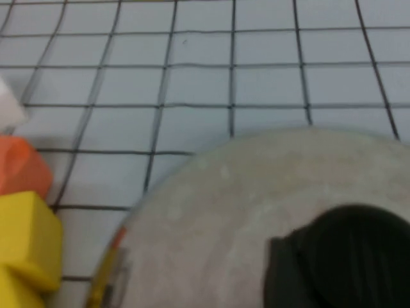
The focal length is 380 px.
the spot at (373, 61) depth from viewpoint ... 0.285 meters
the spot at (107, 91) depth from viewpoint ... 0.267 meters
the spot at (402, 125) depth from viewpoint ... 0.246 meters
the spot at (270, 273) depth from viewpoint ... 0.092 meters
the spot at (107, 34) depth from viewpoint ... 0.306 meters
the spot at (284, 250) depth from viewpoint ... 0.105 meters
